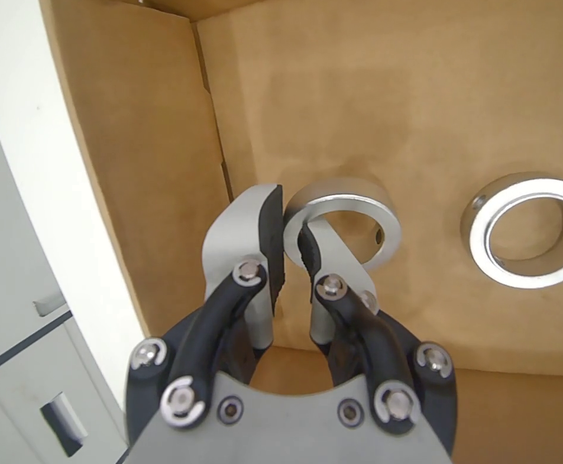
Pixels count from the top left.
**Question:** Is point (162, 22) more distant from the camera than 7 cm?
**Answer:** Yes.

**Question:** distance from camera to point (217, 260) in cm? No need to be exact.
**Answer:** 10

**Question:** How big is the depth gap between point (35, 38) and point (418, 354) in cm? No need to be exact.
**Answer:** 10

